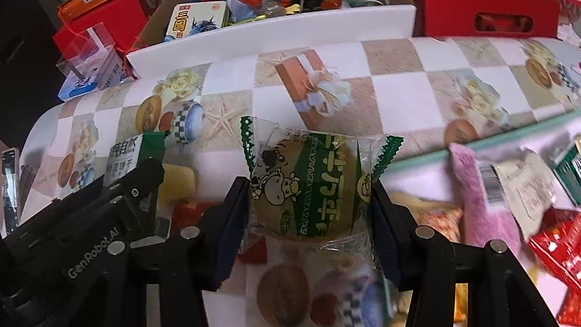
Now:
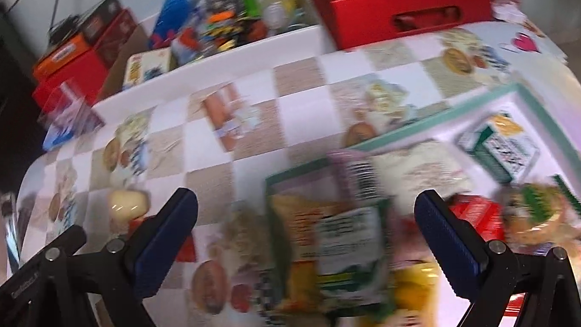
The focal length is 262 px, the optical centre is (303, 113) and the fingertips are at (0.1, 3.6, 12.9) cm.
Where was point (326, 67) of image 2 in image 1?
[420, 52]
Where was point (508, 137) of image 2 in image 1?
out of view
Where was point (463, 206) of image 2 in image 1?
[568, 220]
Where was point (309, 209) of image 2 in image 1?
[434, 211]
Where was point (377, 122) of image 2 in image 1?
[476, 121]
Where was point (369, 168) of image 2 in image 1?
[493, 171]
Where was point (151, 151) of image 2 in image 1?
[205, 117]
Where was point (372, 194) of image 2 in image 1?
[496, 200]
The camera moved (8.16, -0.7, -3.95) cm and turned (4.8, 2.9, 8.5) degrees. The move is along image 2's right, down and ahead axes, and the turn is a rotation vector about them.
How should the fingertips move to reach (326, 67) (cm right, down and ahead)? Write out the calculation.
In image 1: (420, 52)
Lens distortion: too large to triangulate
Depth by eye: about 32.0 cm
Right of the camera = (x - centre x) * depth / focal length = (326 - 303) * 32.0 / 262 = 2.8 cm
Down from the camera = (y - centre y) * depth / focal length = (67 - 113) * 32.0 / 262 = -5.6 cm
From the fingertips = (right, down, depth) - fingertips = (2.8, -5.6, 32.0) - (0.1, 3.6, 12.9) = (2.7, -9.2, 19.1) cm
Would the fingertips close on that exact spot? no
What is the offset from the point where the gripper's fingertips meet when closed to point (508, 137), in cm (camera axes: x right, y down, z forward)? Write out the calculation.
In image 1: out of view, so can't triangulate
Depth by eye: about 18.1 cm
Right of the camera: about 18.3 cm
Down from the camera: about 2.2 cm
From the fingertips = (right, down, depth) - fingertips = (18.3, 2.2, 18.1) - (0.1, 3.6, 12.9) = (18.2, -1.4, 5.2) cm
Would the fingertips close on that exact spot? no
